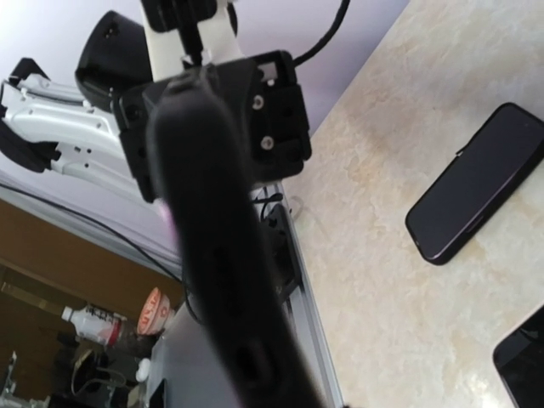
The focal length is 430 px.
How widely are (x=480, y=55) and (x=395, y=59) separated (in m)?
0.186

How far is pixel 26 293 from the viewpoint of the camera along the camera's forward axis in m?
4.961

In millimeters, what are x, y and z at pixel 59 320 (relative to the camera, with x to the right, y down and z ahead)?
(-2608, 1457, 5008)

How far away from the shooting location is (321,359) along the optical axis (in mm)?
440

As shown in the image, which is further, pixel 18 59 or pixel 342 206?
pixel 18 59

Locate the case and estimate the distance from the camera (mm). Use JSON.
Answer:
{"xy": [217, 254], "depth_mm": 54}

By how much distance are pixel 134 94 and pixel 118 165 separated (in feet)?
1.074

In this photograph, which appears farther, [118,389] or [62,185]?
[118,389]

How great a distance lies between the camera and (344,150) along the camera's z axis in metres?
0.615

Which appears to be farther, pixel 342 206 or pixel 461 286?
pixel 342 206

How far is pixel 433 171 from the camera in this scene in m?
0.422

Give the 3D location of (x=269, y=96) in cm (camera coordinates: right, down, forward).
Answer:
(0.1, -5.7, 22.4)

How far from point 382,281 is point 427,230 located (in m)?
0.074

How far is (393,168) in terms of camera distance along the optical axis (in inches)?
19.18

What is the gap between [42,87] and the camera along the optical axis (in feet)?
1.364

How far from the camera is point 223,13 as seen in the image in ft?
0.688

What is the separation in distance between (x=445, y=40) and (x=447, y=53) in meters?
0.029

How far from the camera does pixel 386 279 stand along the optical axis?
1.351 feet
